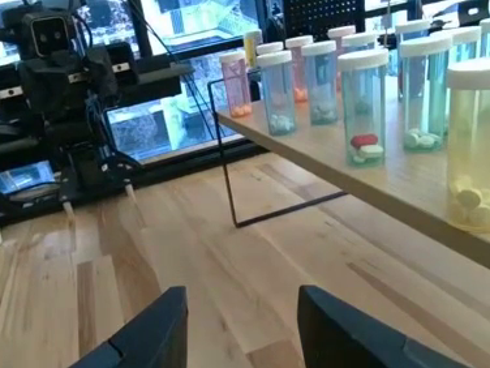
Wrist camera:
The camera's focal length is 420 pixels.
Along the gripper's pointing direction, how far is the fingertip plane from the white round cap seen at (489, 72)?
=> approximately 5.4 cm
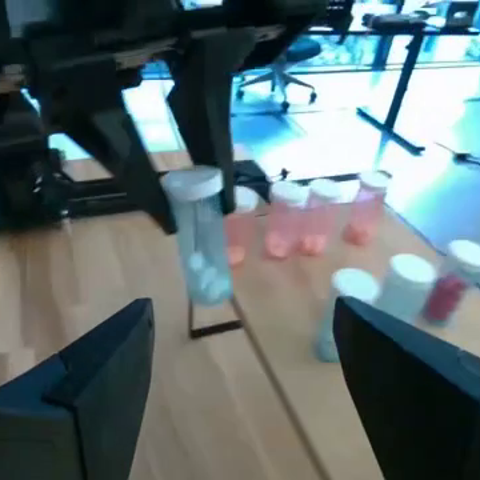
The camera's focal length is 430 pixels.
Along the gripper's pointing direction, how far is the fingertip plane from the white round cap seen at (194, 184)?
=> approximately 8.7 cm
